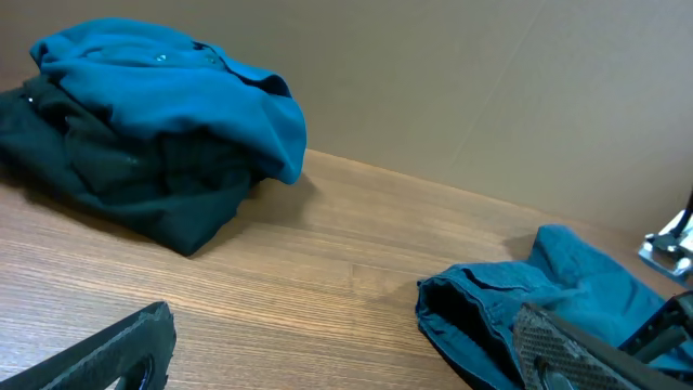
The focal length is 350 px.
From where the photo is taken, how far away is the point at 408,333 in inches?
12.98

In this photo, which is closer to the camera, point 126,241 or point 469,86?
point 126,241

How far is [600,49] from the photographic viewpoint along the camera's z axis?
0.540 metres

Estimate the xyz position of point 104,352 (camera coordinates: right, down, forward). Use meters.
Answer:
(-0.048, 0.031, 0.068)

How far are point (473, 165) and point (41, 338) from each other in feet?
2.021

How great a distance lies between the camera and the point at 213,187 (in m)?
0.353

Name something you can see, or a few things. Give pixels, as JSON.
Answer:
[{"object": "shorts", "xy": [509, 298]}]

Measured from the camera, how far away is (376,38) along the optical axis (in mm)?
524

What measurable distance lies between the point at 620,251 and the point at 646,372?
2.448 ft

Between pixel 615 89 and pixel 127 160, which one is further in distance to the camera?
pixel 615 89

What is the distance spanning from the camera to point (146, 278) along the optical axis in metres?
0.293

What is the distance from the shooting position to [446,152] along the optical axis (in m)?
0.627

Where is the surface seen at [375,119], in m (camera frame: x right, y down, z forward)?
(0.047, -0.128, 0.591)

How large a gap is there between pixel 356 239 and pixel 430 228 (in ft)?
0.446

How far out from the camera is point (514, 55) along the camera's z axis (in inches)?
21.35

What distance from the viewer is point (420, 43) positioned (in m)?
0.530

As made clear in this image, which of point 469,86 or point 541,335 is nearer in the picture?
point 541,335

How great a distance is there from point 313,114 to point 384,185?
0.168m
